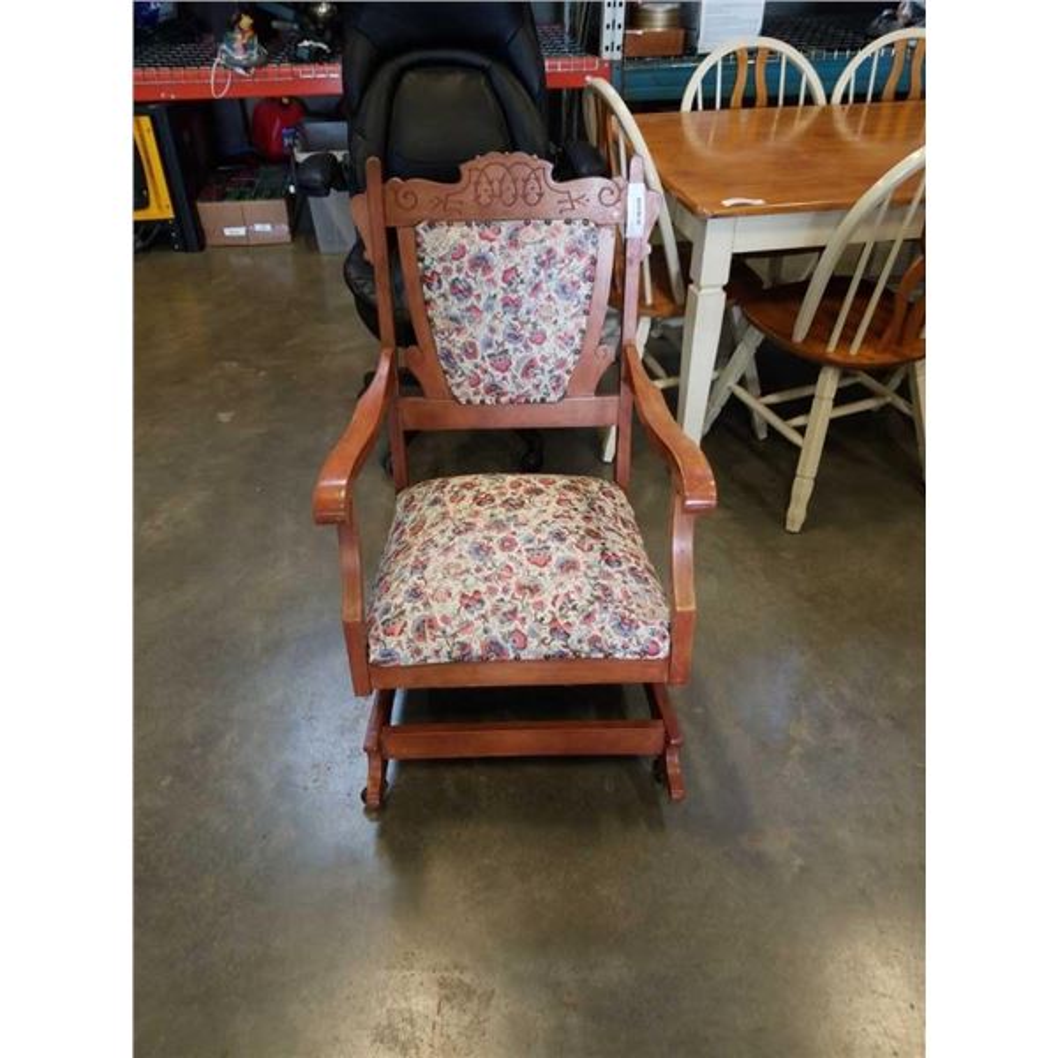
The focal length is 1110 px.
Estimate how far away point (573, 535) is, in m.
1.902
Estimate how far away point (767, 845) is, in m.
1.964
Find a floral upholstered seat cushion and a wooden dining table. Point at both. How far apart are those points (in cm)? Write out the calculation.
Floral upholstered seat cushion: at (514, 573), depth ≈ 184.6 cm
Wooden dining table: at (764, 196), depth ≈ 229.5 cm
Difference across the image ≈ 91.8 cm
Depth difference = 229.5 - 184.6 = 44.9 cm
Straight-line distance = sqrt(difference across the image^2 + depth difference^2) = sqrt(91.8^2 + 44.9^2) = 102.2 cm
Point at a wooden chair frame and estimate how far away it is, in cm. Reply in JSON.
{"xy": [445, 413], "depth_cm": 206.5}
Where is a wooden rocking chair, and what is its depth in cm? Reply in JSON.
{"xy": [514, 529], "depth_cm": 190.8}
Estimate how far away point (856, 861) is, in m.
1.943
